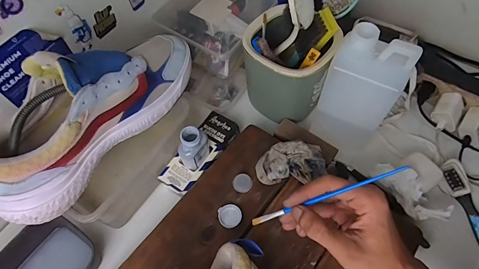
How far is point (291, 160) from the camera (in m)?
0.42
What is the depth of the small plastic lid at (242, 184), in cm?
44.3
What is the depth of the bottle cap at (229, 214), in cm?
42.0
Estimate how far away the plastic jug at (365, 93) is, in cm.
41.5
